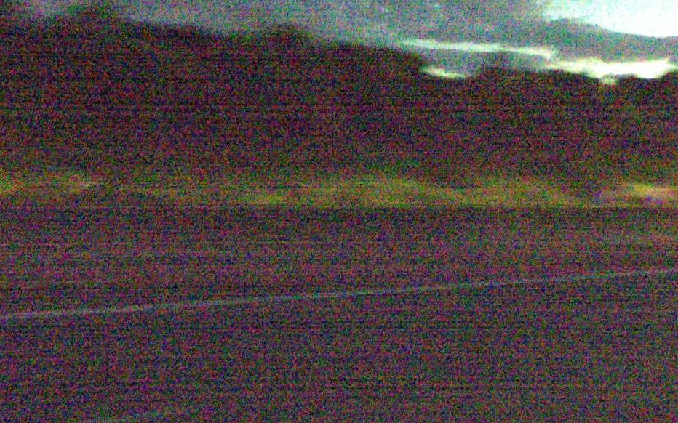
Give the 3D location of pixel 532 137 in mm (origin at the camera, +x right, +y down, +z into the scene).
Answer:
(12065, -4400, 43492)

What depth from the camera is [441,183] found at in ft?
123

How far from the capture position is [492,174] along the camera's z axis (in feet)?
131

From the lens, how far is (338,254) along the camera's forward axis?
11.0 metres

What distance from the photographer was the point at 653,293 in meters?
9.29

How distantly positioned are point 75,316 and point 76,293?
1.32 m

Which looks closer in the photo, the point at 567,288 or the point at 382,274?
the point at 567,288

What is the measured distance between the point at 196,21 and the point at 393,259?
3087 centimetres

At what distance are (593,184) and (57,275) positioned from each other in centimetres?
3801

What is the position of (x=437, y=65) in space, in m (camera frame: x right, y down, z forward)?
(6.37, -9.06, 45.33)

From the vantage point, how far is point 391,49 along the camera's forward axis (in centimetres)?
4321

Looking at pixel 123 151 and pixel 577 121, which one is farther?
pixel 577 121

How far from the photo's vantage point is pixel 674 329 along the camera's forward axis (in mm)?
7046

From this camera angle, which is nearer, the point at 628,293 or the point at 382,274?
the point at 628,293

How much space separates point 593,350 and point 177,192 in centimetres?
2465

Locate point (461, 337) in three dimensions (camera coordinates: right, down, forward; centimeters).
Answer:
(115, 113, 665)

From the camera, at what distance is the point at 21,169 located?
28767 mm

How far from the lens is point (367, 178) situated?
35122mm

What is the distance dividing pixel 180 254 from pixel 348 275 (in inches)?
94.7

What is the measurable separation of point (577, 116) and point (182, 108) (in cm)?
2525

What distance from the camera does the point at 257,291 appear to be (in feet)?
30.0

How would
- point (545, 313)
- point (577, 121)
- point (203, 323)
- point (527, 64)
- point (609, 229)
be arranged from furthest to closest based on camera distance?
point (527, 64) → point (577, 121) → point (609, 229) → point (545, 313) → point (203, 323)

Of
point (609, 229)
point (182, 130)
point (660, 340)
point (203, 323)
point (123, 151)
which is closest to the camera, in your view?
point (660, 340)
